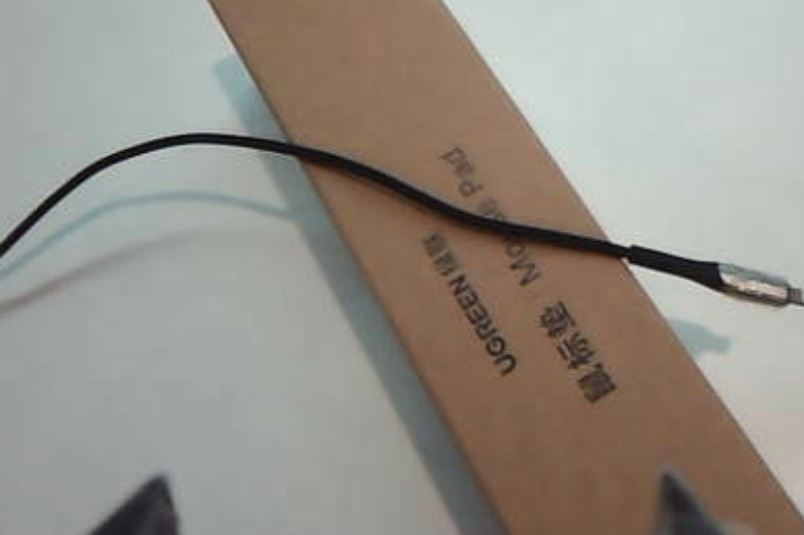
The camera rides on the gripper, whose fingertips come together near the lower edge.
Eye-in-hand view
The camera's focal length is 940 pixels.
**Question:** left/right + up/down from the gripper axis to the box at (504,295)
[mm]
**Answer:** Move the gripper 8 mm right and 90 mm down.

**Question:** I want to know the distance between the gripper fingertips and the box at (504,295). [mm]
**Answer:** Distance is 172 mm.

